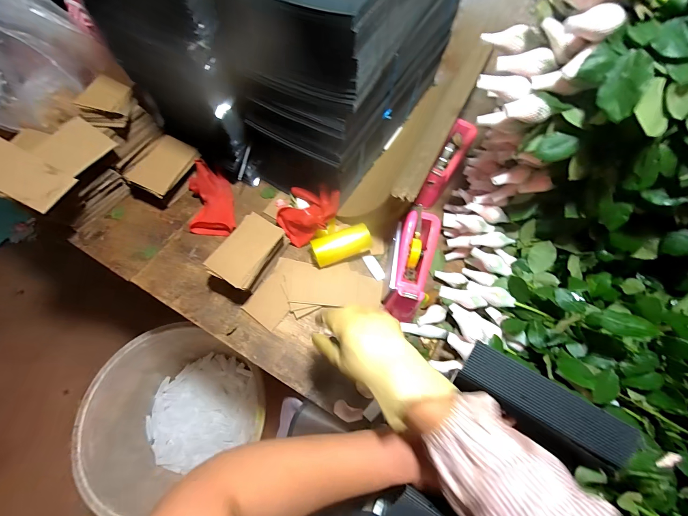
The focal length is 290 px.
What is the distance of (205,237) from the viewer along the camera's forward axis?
0.664 meters

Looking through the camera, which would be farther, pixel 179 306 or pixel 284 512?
pixel 179 306

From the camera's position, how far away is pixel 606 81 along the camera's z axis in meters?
0.351

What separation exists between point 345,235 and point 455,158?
31.9 centimetres

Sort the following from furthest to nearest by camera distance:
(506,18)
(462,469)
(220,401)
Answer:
(220,401)
(506,18)
(462,469)

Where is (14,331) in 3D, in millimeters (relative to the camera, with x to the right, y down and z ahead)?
(-1571, 351, 1405)

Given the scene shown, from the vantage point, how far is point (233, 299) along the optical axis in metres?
0.610

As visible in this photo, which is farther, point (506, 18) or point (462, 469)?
point (506, 18)

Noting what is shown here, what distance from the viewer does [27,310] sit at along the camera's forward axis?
4.664ft

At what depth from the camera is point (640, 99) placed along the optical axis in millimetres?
328

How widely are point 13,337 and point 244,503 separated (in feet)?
6.095

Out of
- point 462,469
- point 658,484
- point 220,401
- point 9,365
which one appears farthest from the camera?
point 9,365

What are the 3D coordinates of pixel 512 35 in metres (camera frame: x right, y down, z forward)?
(0.237, -0.312, 0.413)

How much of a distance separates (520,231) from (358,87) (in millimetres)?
402

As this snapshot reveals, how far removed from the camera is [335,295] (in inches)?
23.63

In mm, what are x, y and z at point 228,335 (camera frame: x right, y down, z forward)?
(-223, 150, 571)

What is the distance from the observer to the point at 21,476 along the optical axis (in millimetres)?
1156

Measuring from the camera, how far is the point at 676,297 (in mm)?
520

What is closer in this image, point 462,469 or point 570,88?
point 462,469

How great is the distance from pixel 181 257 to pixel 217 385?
775mm

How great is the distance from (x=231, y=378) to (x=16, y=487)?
90.9cm

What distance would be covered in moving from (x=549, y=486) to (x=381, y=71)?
0.557 meters

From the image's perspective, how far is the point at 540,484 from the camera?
0.887 ft
